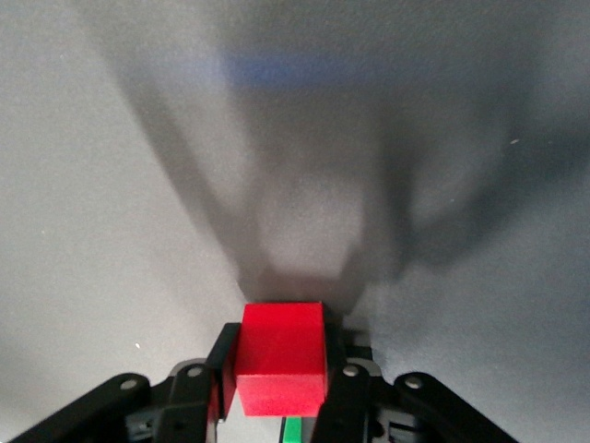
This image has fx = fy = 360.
the red cube grip opening = 3 centimetres
